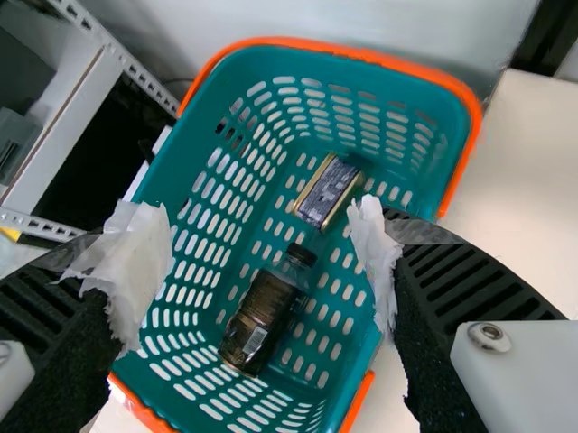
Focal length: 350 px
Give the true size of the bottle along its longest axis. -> 16.3 cm
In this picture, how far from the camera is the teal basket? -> 45.6 cm
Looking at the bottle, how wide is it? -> 6.1 cm
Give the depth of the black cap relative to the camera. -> 44.2 cm
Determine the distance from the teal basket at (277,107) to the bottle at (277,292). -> 23.4 cm
